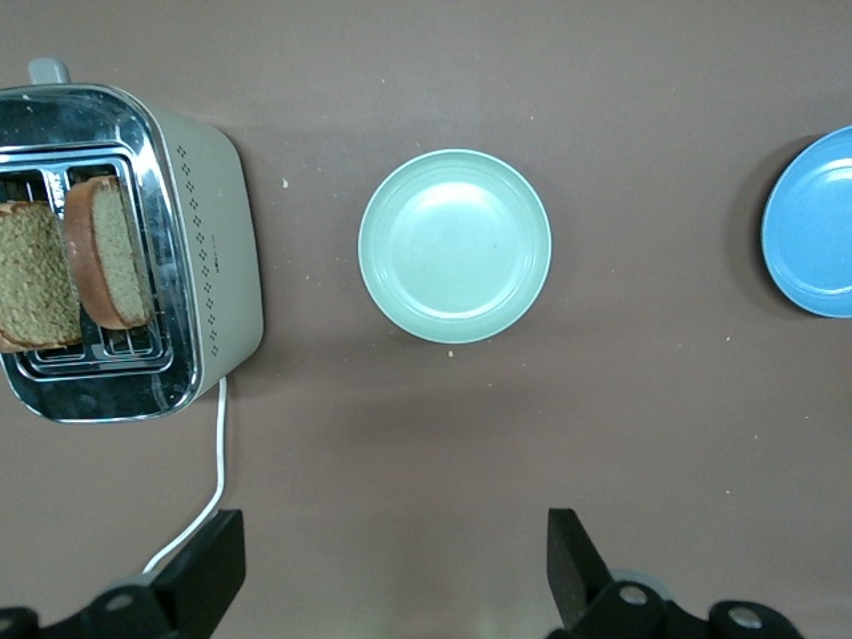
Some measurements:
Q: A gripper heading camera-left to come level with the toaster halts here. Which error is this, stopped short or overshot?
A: stopped short
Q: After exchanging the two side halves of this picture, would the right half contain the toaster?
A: yes
